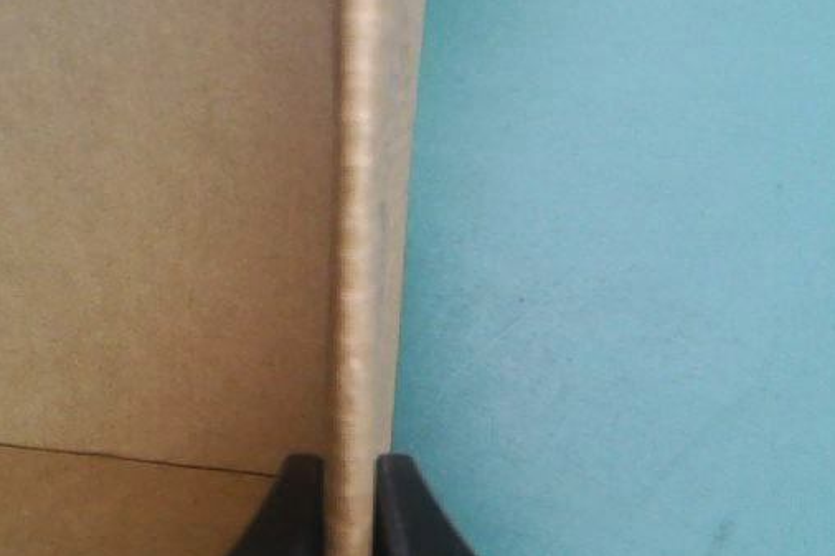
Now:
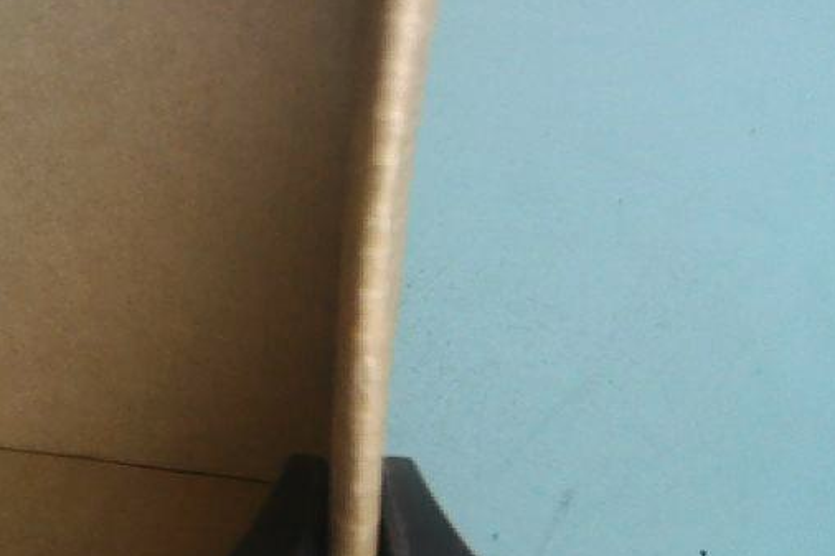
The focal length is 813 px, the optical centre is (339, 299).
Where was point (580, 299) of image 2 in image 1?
[730, 303]
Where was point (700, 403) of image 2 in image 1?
out of view
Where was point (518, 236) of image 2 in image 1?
[650, 238]
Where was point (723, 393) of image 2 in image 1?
out of view
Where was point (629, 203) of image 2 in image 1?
[790, 189]
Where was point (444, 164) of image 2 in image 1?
[558, 167]
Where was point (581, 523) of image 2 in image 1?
out of view
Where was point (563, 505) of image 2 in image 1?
[719, 539]
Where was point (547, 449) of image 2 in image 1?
[695, 475]
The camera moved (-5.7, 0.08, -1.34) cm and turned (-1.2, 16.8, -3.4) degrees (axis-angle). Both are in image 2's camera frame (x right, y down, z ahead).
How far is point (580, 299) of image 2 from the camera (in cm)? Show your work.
Same point in image 1: (730, 303)
Lens distortion: small
With the camera's turn undone = (730, 303) rotated by (1.2, -16.8, 3.4) degrees = (466, 301)
Parallax in x = 466 - 580 = -114 px
Pixels from centre = 466 - 339 = 127 px
Depth = (focal length * move right - pixels from centre * move ahead) / parallax = (813 * (-5.7) - 127 * (-1.34)) / (-114) = (-4634.1 - (-170.18)) / (-114) = -4463.92 / (-114) = 39.2 cm
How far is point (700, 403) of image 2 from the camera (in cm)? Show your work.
Same point in image 1: out of view, so can't triangulate
Depth: about 39.2 cm
